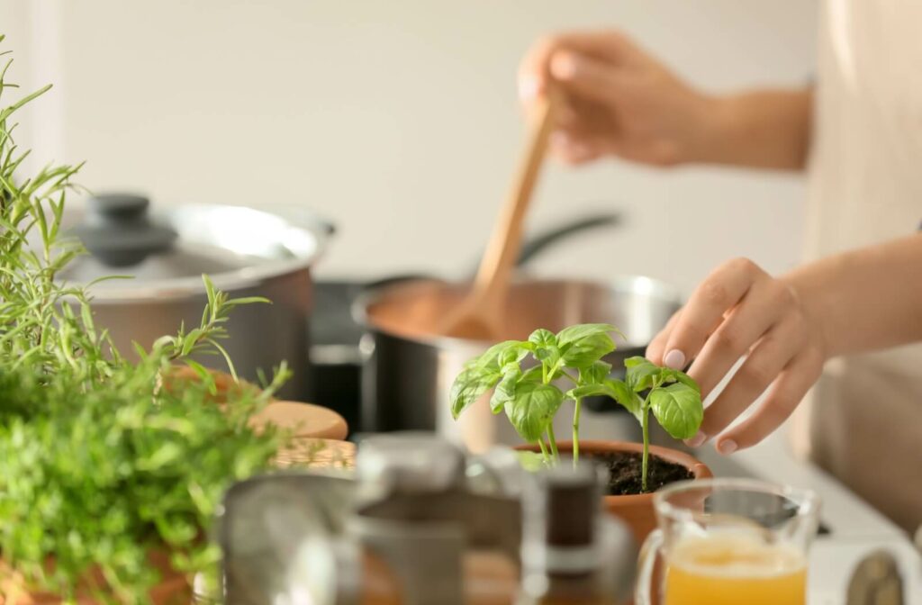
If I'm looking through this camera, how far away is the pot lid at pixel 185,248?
Approximately 46.6 inches.
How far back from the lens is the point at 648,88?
Approximately 58.6 inches.
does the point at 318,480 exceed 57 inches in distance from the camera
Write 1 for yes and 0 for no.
0
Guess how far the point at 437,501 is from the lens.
Approximately 27.1 inches.
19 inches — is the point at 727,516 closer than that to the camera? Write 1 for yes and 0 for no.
0
